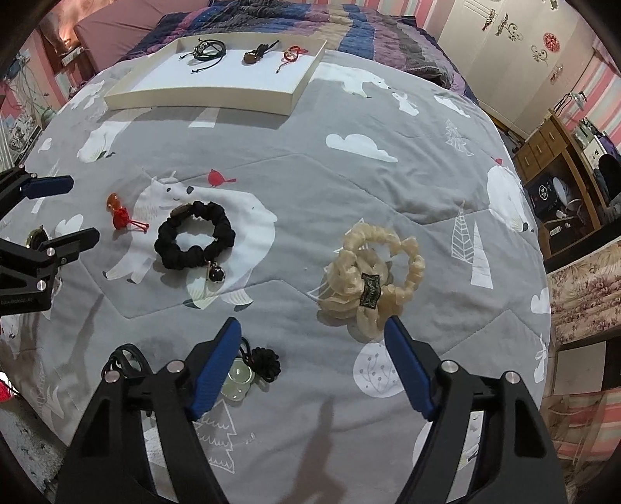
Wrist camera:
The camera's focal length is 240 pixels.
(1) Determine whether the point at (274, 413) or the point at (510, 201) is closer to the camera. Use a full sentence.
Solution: Depth-wise, of the point at (274, 413) and the point at (510, 201), the nearer is the point at (274, 413).
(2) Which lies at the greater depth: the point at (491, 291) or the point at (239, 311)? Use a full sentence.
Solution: Of the point at (491, 291) and the point at (239, 311), the camera is farther from the point at (491, 291).
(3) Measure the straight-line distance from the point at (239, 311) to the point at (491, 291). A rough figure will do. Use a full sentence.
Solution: Taking depth into account, the point at (239, 311) and the point at (491, 291) are 25cm apart.
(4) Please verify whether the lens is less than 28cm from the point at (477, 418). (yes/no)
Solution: Yes.
